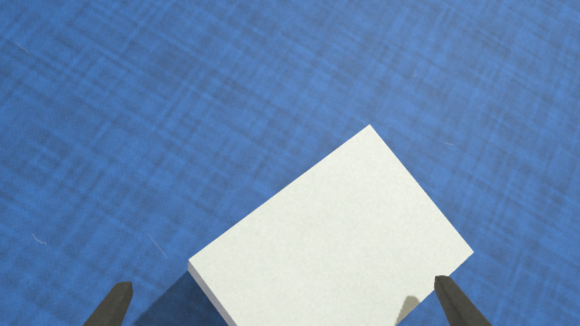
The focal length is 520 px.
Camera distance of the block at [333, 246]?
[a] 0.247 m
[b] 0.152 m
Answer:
b
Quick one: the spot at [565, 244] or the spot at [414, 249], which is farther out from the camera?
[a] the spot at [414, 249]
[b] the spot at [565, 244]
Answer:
b
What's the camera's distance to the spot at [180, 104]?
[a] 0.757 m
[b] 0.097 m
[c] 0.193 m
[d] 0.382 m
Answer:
c
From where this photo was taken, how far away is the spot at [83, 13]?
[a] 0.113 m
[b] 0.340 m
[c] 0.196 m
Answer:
c
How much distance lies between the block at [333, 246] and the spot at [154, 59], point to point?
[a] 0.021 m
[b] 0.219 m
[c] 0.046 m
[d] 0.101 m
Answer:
d
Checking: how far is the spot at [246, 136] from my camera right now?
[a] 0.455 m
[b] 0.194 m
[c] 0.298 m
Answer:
b
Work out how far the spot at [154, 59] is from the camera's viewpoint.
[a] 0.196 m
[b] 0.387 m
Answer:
a
